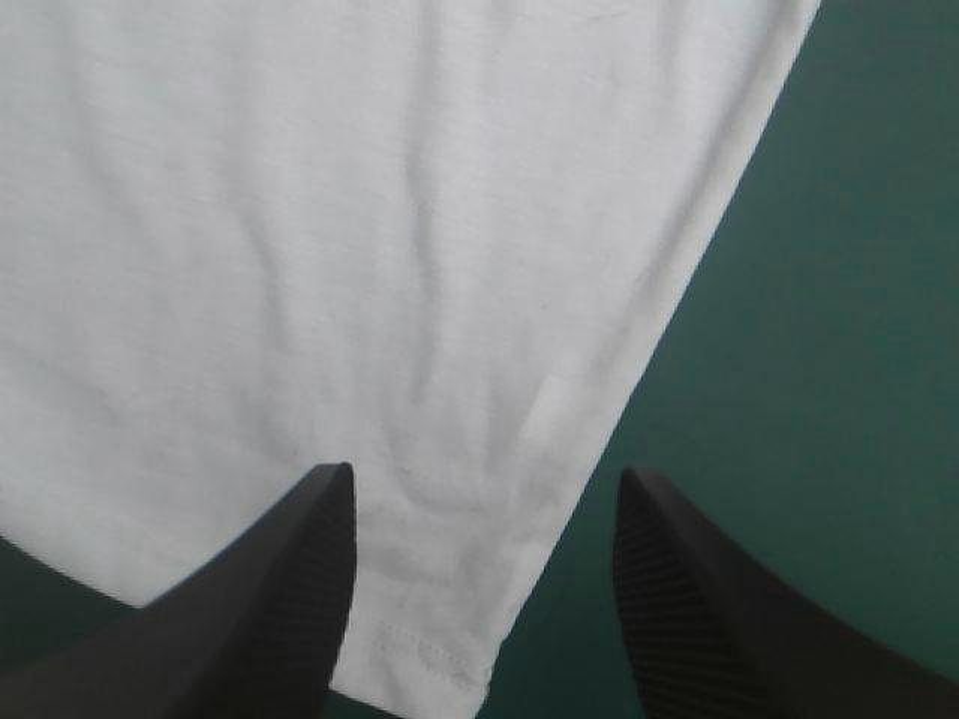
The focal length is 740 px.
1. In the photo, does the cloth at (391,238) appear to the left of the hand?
Yes.
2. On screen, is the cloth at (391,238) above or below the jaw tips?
Above.
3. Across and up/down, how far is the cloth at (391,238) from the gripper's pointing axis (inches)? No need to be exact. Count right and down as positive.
(-1, -1)
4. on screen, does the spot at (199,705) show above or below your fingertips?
Below.
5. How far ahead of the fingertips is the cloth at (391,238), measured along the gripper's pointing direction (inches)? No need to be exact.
4
